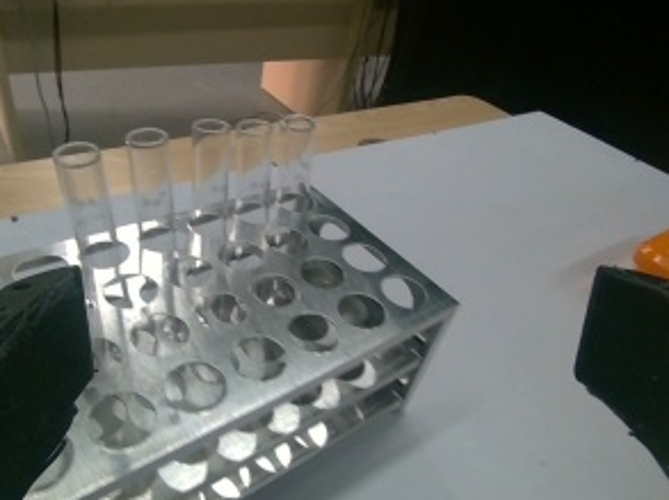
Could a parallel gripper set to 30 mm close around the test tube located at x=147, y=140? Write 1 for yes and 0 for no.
1
